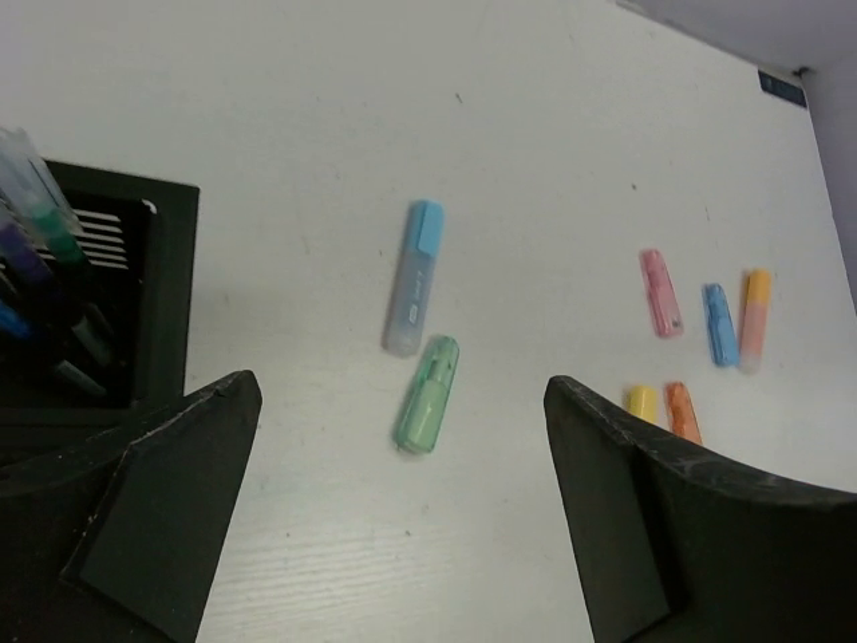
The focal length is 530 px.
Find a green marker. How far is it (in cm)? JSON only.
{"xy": [418, 432], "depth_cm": 35.1}
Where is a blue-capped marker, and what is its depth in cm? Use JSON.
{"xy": [721, 331], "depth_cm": 52.3}
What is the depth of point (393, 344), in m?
0.365
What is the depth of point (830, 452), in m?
0.588
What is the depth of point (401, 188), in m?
0.398
